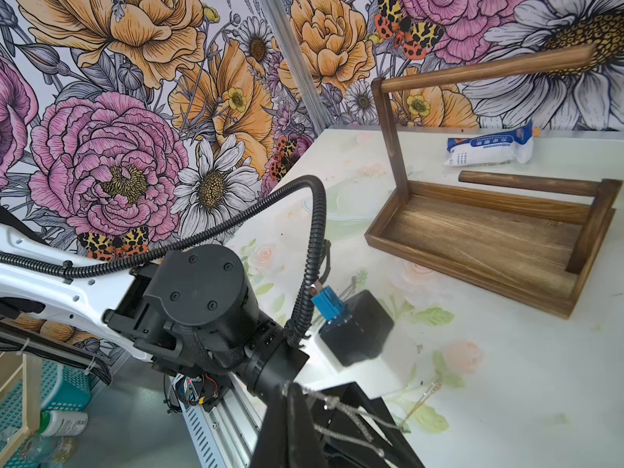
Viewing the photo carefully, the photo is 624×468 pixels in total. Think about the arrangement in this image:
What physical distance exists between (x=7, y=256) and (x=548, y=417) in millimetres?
612

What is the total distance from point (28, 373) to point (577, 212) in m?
1.176

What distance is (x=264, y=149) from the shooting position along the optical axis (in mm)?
866

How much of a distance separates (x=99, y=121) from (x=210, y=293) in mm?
627

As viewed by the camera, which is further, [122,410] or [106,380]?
[106,380]

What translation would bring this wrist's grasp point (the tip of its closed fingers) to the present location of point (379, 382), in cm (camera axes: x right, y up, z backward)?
(4.5, -2.1, -5.2)

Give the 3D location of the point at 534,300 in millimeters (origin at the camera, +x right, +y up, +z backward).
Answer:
(296, -83, -382)

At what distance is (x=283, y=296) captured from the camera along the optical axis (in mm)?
583

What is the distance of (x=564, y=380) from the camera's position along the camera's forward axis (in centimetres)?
34.0

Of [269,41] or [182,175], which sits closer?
[182,175]

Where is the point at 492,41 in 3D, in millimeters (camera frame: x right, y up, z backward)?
(323, 327, -528)

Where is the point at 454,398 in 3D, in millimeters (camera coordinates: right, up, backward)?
(189, -207, -367)

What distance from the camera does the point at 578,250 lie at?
0.370 meters

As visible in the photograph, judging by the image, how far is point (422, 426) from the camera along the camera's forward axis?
0.360 m

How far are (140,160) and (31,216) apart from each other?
0.254 m

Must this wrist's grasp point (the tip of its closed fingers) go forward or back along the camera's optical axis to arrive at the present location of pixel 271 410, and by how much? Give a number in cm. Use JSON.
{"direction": "back", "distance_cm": 1.7}

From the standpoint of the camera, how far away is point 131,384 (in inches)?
24.49

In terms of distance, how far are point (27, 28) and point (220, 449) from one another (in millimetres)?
805

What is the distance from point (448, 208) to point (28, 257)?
63.2 centimetres

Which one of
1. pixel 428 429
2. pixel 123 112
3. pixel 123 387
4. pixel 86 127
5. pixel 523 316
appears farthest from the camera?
pixel 123 387

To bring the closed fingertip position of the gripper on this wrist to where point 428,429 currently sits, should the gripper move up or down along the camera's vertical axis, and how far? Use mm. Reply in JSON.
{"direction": "down", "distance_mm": 189}

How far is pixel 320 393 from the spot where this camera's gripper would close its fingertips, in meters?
0.108

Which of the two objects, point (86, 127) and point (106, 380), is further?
point (106, 380)

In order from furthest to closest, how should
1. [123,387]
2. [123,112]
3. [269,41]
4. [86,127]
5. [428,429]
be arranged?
[269,41] → [123,387] → [123,112] → [86,127] → [428,429]

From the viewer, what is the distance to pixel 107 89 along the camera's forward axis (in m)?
0.549

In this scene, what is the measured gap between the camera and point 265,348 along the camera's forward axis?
0.213 meters

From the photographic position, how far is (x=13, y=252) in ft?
0.776
